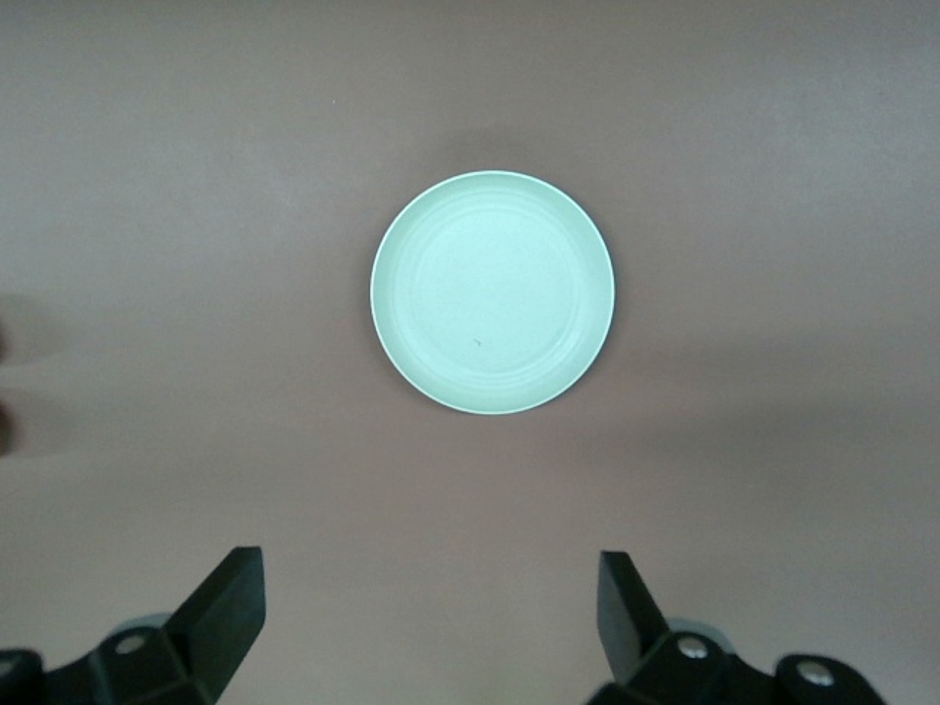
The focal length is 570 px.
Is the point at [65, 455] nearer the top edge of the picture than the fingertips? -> Yes.
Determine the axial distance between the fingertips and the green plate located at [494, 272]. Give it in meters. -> 0.39 meters.
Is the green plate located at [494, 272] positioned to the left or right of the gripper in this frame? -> Right.
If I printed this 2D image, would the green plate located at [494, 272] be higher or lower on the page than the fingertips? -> Higher.
